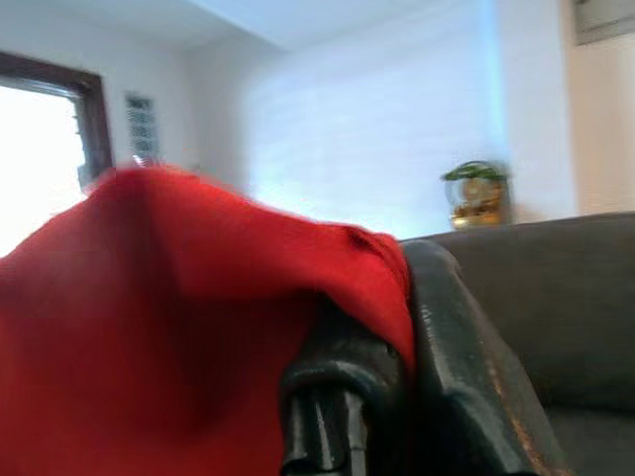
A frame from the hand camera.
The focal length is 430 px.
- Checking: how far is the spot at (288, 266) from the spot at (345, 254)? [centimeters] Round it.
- approx. 1 centimetre
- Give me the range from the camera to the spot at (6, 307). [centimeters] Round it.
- approx. 9 centimetres
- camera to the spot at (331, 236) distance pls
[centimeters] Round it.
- approx. 7 centimetres
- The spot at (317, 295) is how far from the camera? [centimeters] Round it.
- approx. 6 centimetres
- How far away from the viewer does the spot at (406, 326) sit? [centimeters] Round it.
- approx. 6 centimetres
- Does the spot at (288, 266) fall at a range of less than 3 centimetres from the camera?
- no
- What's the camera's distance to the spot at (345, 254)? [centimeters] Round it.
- approx. 7 centimetres
